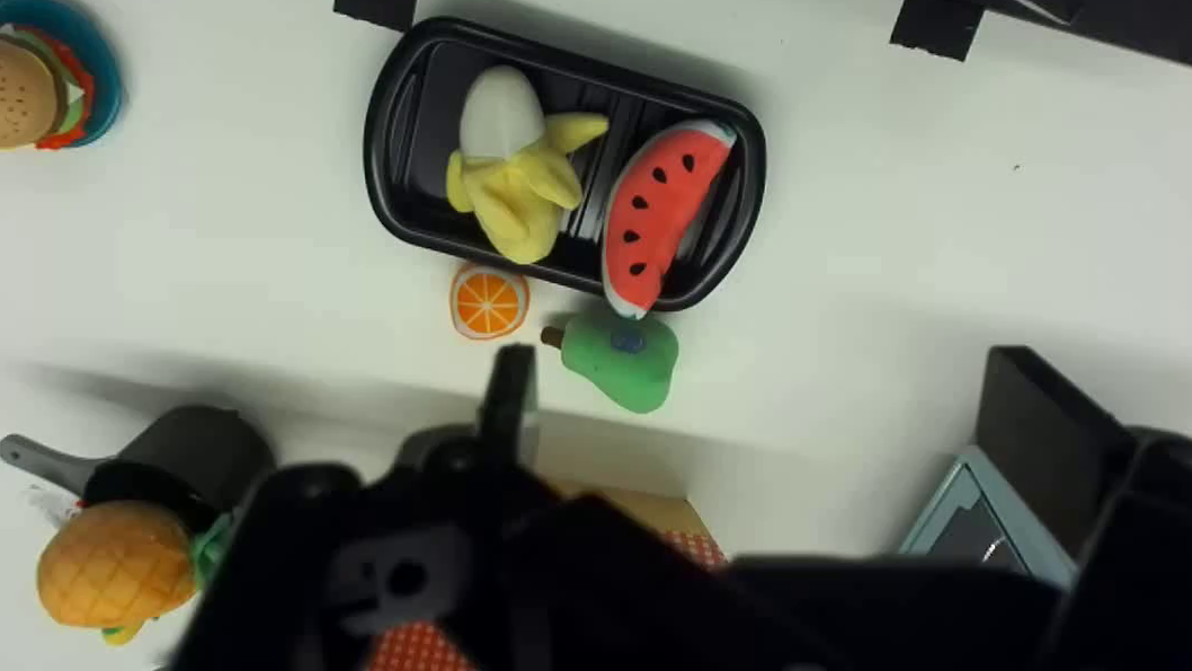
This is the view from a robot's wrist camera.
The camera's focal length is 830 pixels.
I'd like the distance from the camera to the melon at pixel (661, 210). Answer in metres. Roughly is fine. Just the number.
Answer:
0.52
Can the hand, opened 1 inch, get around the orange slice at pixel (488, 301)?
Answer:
nope
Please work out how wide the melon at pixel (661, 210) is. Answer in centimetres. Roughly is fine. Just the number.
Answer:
5
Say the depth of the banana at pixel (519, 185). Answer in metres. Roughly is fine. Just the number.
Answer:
0.51
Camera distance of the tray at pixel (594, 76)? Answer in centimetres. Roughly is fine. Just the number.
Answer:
51
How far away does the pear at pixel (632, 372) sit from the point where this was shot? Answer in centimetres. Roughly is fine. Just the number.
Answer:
56
